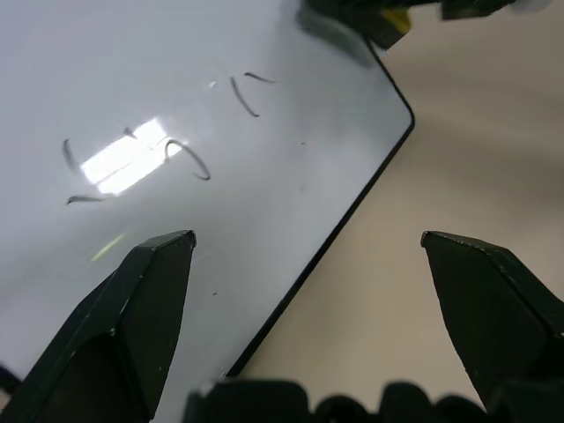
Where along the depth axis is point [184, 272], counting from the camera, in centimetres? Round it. It's roughly 9 cm from the lens.
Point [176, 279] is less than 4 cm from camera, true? No.
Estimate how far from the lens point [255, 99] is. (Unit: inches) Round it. 8 in.
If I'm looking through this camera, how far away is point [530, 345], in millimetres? The depth is 62 mm.
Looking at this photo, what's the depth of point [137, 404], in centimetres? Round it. 7 cm from the camera.
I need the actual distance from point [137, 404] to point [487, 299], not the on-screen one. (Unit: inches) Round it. About 3 in.
